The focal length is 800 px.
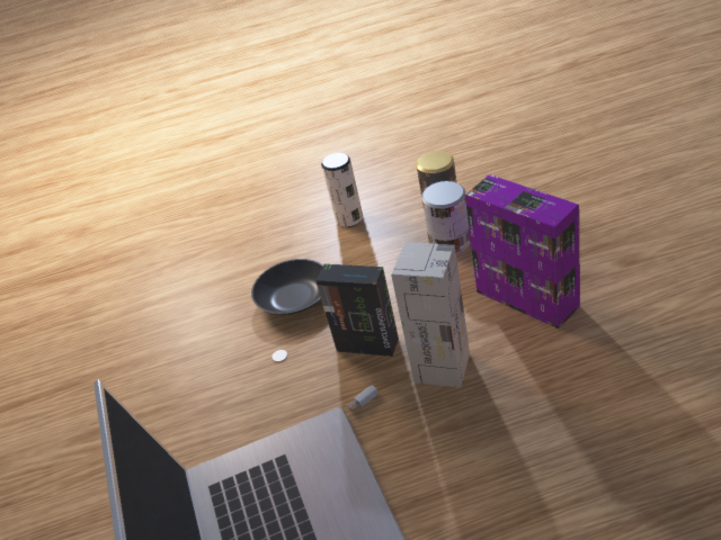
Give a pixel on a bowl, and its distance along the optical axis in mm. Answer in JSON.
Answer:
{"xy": [287, 287], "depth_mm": 1387}

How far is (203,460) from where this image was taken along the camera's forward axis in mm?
1139

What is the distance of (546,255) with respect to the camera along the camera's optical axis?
112.2cm

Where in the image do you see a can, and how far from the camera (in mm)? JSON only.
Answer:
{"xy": [446, 215], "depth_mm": 1315}

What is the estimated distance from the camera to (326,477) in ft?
3.488

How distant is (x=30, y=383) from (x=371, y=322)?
0.586 metres

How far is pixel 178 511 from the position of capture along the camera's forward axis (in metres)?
0.993

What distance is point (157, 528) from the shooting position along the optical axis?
89.8 centimetres

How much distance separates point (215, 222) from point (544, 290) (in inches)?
27.68

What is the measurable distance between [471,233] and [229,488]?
50.8 centimetres

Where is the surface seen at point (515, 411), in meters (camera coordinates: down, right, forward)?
(0.195, 0.214, 1.102)

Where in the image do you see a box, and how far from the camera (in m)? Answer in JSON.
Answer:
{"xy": [432, 313], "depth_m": 1.065}

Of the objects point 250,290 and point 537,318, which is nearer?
point 537,318

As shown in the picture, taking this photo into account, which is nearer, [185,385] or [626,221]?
[185,385]

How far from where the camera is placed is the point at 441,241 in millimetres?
1355

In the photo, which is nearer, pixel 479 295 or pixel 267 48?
pixel 479 295

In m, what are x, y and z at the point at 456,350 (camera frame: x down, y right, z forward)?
(0.112, 0.134, 1.113)

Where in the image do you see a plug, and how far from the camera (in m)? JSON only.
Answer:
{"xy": [363, 398], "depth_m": 1.154}

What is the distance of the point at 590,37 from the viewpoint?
74.10 inches

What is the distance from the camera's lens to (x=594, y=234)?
1.350 meters

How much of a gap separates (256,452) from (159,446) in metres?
0.135
